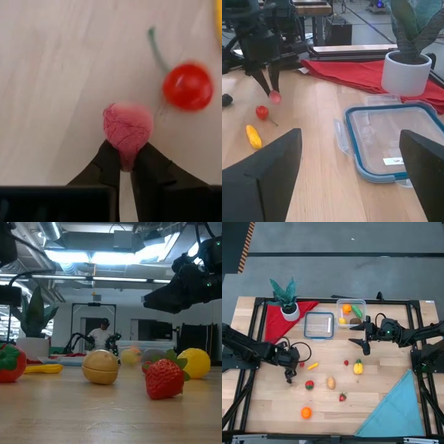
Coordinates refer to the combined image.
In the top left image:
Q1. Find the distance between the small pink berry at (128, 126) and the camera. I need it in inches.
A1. 3.6 inches

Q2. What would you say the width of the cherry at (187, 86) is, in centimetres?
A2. 2.4 centimetres

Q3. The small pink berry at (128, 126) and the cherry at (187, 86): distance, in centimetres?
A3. 3.5 centimetres

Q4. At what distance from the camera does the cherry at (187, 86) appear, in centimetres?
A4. 9.5 centimetres

